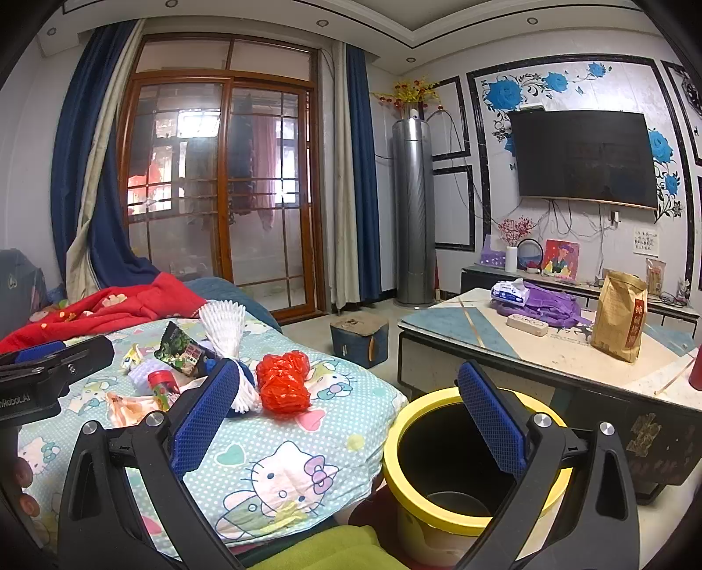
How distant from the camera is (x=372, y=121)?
7.492 ft

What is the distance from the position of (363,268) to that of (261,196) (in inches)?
42.24

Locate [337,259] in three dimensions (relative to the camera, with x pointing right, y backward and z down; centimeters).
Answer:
(-9.8, -224.4, -23.6)

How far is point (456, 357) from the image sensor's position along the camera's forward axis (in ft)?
2.578

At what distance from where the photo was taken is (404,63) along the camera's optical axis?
215.8 cm

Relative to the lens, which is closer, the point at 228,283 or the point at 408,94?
the point at 228,283

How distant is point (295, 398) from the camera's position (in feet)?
0.859

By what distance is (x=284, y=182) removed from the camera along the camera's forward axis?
2123 millimetres

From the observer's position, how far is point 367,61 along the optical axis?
216.3cm

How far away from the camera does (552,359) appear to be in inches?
22.43

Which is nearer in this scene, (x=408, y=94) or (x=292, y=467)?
(x=292, y=467)

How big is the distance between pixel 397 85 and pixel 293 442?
3.157 meters

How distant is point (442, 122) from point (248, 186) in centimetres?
193.1

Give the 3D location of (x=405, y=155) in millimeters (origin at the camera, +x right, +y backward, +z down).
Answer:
(517, -2232, -1216)

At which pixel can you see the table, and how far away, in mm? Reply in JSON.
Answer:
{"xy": [483, 338], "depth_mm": 771}

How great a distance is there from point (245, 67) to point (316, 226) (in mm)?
1653

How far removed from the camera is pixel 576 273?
1.443 m

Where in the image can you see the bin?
(474, 504)
